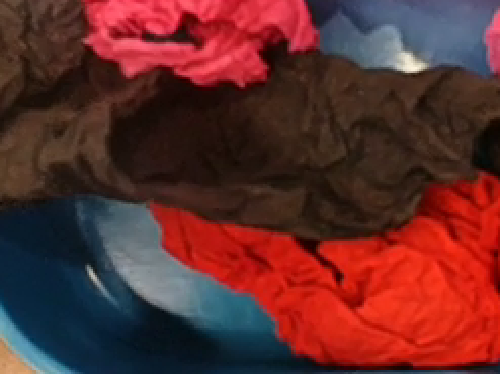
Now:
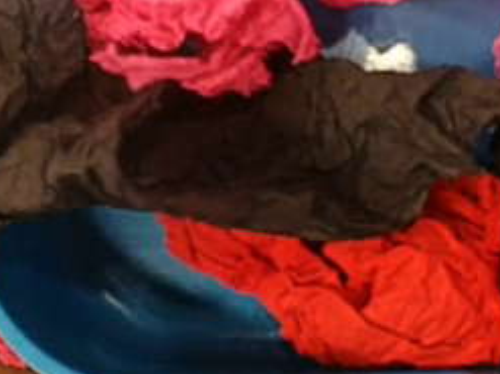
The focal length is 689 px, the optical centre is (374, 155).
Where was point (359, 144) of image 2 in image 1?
moved
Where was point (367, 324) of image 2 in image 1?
moved
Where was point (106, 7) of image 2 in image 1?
moved
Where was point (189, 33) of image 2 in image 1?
moved
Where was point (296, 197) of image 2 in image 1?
moved
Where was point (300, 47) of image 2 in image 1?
moved
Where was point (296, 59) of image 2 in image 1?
moved
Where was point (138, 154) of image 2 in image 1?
on the gripper
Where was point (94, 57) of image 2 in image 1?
moved
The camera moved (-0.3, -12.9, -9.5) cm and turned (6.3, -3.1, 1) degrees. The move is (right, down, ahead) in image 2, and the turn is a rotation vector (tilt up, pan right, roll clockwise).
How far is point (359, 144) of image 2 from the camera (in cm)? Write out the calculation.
In image 1: it moved, so can't triangulate
Estimated depth ≈ 8.9 cm
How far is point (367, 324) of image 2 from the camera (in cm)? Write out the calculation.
In image 1: it moved, so can't triangulate
Estimated depth ≈ 8.8 cm
